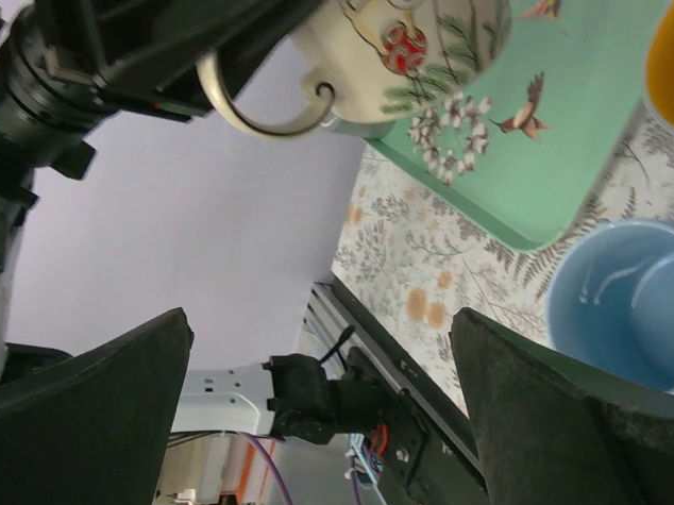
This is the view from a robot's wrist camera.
If this camera image were flipped horizontally once, which side of the cream mug at (x=398, y=52) would the light blue mug at (x=657, y=298) be on: left or right? -> Left
A laser rangefinder at the camera fires one pulse that strikes both the cream mug at (x=398, y=52) and the light blue mug at (x=657, y=298). Does the reflection off the cream mug at (x=398, y=52) come back later? -> No
Which answer, left or right, is the true side of the gripper where the light blue mug at (x=657, y=298) sits in the camera view? -> Right
If two balls were rolled at equal speed straight from the camera, one to the cream mug at (x=398, y=52) and one to the light blue mug at (x=657, y=298), which object would be hit later, the cream mug at (x=398, y=52) or the light blue mug at (x=657, y=298)? -> The light blue mug
